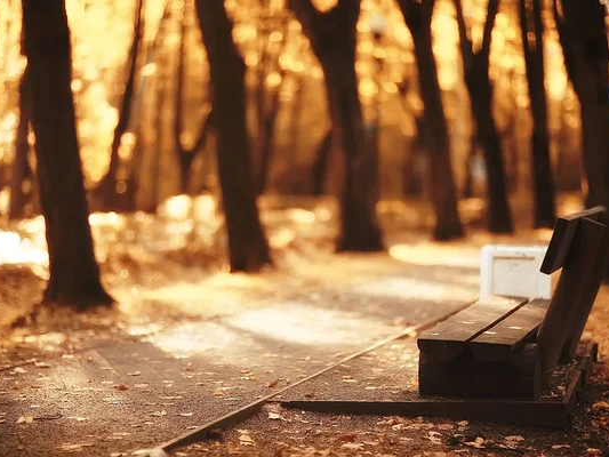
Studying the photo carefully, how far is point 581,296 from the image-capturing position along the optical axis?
7618mm

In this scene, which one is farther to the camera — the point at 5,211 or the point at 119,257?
the point at 5,211

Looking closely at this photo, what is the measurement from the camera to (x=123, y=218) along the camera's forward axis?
2233 centimetres

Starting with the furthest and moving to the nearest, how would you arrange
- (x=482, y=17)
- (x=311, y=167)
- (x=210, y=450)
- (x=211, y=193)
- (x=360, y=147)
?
(x=311, y=167) → (x=211, y=193) → (x=482, y=17) → (x=360, y=147) → (x=210, y=450)

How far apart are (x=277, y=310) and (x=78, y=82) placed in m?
12.9

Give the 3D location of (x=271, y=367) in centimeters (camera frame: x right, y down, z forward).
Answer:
(-30, 124, 881)

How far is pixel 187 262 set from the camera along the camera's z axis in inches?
734

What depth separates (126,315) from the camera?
40.2 ft

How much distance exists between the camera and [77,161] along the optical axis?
12.7 metres

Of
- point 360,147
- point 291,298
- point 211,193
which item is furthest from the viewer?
point 211,193

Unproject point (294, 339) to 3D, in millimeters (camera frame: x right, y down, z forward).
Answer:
(-108, 1171, 10337)

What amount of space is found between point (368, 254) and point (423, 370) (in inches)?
542

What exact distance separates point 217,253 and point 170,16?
8.69 meters

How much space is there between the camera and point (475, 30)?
86.2 feet

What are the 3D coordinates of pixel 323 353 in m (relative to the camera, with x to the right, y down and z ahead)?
(0.19, 1.21, 9.50)

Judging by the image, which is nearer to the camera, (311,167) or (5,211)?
(5,211)

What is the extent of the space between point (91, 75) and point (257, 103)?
6.27m

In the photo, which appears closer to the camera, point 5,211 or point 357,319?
point 357,319

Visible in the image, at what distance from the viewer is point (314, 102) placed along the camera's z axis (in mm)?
37967

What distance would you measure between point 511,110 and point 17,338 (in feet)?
89.9

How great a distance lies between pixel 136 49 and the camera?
23.4 metres

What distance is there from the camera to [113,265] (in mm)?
17268

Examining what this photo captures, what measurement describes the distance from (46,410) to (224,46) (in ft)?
35.8
